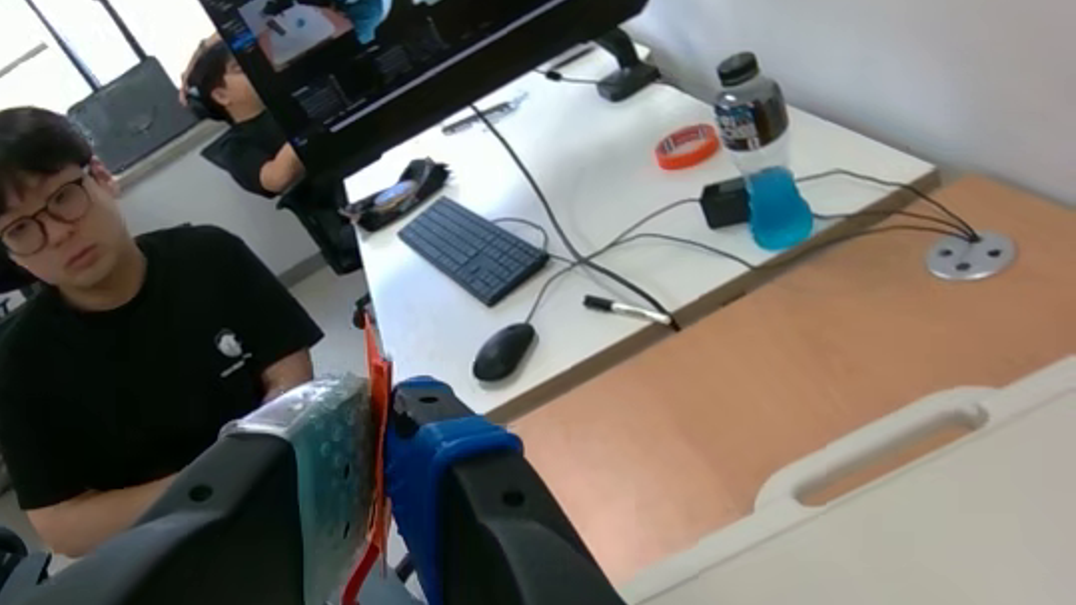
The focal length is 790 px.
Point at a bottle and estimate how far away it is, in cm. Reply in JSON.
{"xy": [751, 112], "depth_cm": 80.3}
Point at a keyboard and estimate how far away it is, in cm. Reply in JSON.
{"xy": [480, 254], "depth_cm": 120.8}
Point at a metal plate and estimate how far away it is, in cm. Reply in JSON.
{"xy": [955, 258], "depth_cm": 76.9}
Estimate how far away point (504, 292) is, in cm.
110.7
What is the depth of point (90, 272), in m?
1.041
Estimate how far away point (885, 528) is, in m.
0.372
